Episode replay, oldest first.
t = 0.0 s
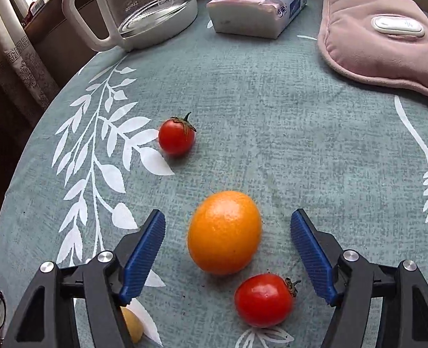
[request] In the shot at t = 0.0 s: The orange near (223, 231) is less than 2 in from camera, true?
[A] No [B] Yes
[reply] [A]
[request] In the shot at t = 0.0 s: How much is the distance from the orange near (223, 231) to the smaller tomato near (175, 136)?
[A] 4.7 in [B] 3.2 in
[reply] [B]
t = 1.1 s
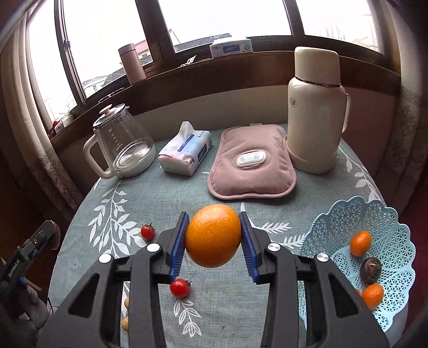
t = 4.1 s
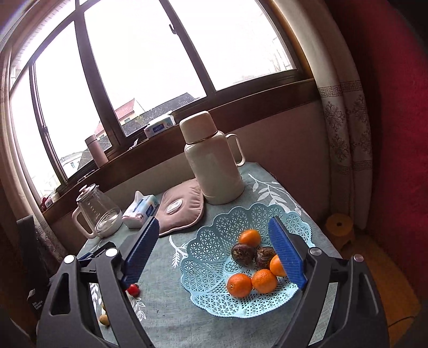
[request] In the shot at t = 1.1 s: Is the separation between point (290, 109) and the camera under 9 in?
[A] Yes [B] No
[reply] [B]
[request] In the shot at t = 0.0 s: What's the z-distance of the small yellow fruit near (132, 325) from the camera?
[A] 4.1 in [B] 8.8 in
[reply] [A]
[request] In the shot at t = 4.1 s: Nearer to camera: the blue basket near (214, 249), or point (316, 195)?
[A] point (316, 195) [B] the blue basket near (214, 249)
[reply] [B]
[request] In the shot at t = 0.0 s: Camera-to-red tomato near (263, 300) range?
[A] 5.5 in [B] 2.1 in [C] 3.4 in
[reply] [C]
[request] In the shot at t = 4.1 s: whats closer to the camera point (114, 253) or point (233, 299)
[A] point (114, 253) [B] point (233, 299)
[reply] [A]
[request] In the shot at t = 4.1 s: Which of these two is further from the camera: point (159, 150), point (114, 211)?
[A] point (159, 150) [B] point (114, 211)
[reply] [A]
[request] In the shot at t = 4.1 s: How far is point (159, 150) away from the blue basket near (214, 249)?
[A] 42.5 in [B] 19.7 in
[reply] [B]
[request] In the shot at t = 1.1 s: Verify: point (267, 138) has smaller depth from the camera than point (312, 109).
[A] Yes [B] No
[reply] [B]
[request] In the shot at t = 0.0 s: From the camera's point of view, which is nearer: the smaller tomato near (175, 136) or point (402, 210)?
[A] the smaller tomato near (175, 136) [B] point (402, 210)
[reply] [B]
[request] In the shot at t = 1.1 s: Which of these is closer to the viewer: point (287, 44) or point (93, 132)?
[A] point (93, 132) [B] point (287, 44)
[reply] [B]
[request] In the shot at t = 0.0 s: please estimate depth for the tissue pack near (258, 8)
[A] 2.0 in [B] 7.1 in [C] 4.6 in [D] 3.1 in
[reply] [B]
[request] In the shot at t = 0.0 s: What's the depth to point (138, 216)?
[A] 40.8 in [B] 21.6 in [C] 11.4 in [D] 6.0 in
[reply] [D]
